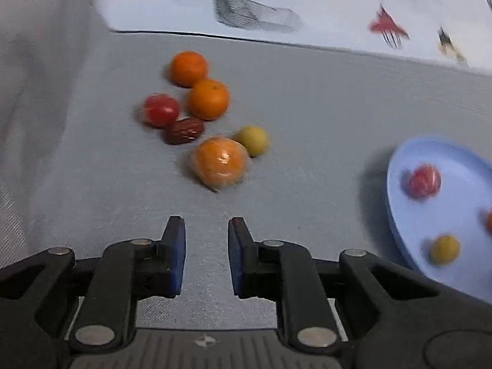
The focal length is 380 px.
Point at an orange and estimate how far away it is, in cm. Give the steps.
Position in the image: (209, 98)
Edge pixels: (199, 118), (218, 81)
Apparent size = √((218 - 199)² + (118 - 81)²) = 42 px
Real size ≈ 3.7 cm
Distance from the camera = focal length × real size / apparent size = 380 × 3.7 / 42 = 33.5 cm
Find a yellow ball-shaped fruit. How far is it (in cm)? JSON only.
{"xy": [446, 247], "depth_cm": 25.8}
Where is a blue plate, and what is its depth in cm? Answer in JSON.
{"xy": [474, 185], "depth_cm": 33.3}
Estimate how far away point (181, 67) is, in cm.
36.1
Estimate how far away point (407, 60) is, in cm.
49.7
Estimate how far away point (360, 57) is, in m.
0.48
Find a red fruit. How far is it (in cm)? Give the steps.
Position in the image: (161, 109)
Edge pixels: (142, 110), (179, 110)
Apparent size = 179 - 142 = 37 px
Real size ≈ 3.1 cm
Distance from the camera = focal length × real size / apparent size = 380 × 3.1 / 37 = 31.8 cm
